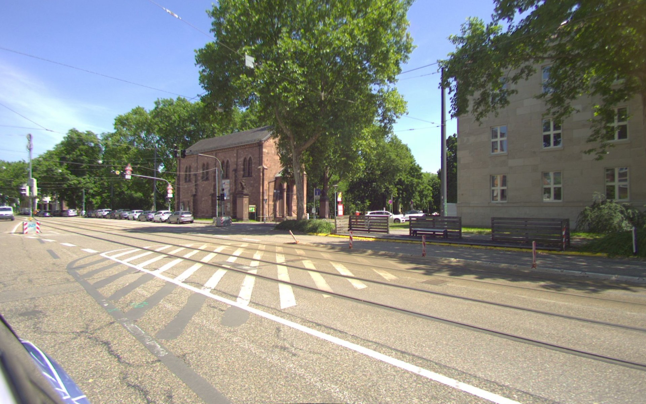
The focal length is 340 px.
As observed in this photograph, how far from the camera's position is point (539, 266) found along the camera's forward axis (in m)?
8.36

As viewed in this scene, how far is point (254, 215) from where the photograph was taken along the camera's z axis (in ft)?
135

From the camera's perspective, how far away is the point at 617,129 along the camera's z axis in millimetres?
20008

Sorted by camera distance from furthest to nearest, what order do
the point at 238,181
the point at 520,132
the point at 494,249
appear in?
the point at 238,181
the point at 520,132
the point at 494,249

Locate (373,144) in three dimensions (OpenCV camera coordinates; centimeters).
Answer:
(497, -494, 3010)

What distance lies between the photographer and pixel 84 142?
77.7 m

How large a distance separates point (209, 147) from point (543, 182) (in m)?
40.0

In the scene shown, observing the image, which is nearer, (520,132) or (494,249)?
(494,249)

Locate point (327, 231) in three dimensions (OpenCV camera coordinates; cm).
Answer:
(62, 200, 2257)

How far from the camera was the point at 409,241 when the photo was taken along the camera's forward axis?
1681cm

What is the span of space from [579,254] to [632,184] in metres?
12.1

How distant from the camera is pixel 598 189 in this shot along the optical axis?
807 inches

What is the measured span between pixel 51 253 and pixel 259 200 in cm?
3046

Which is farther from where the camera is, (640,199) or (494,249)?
(640,199)

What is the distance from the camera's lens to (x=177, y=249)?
11374 millimetres

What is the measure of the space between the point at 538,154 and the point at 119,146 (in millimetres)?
68844

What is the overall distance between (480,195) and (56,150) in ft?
295

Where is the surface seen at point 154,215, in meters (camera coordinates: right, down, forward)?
(-20.91, 1.83, 43.05)

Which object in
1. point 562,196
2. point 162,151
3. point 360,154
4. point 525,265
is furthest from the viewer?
point 162,151

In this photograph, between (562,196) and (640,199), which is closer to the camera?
(640,199)

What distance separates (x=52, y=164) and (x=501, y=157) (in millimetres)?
85246

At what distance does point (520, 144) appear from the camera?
23.4 meters

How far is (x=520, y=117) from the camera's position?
23.5 metres
